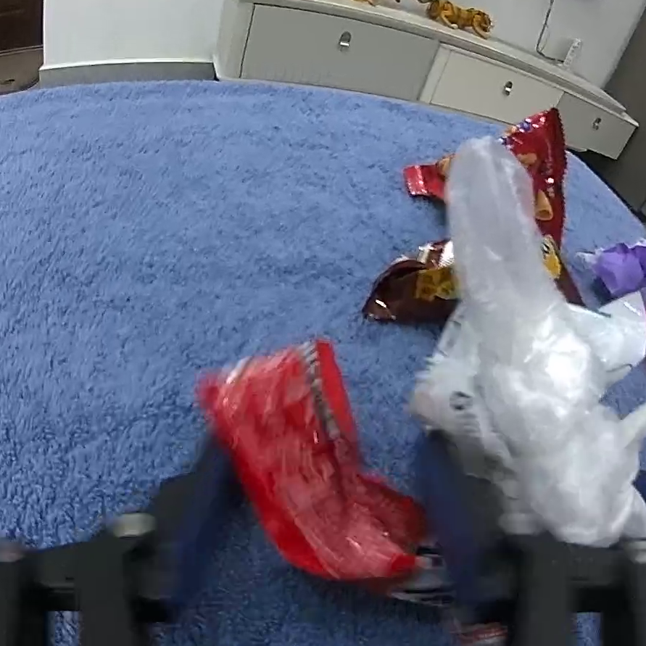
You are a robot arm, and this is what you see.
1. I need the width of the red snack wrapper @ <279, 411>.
1.2 inches
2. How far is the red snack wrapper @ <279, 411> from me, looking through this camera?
4.6 inches
